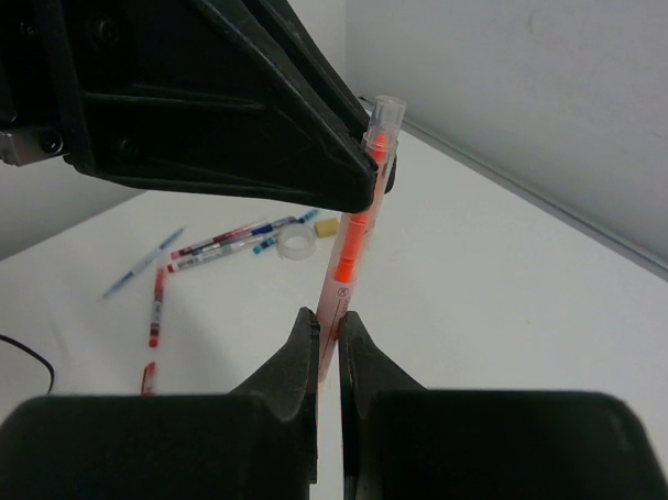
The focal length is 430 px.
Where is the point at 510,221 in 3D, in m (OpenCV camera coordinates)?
(0.252, -0.041, 0.617)

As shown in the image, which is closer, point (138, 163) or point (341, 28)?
point (138, 163)

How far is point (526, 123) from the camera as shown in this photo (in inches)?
26.19

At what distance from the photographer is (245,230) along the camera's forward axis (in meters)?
0.61

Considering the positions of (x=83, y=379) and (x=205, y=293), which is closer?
(x=83, y=379)

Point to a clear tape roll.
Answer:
(297, 242)

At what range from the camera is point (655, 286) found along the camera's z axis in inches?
21.19

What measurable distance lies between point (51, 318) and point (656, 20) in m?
0.79

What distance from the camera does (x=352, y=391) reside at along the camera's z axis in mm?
80

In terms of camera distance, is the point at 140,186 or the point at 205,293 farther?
the point at 205,293

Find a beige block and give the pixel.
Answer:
[328,228]

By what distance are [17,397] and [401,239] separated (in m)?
0.48

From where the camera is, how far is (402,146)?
2.423 feet

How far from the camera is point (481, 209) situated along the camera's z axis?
63.5 cm

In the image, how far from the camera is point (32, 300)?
0.54 m

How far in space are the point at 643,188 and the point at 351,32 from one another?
0.60 m

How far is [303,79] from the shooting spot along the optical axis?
0.366 feet

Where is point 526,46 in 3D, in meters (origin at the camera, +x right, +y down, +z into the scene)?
(0.275, -0.290, 0.612)

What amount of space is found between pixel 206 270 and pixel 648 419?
0.52 metres
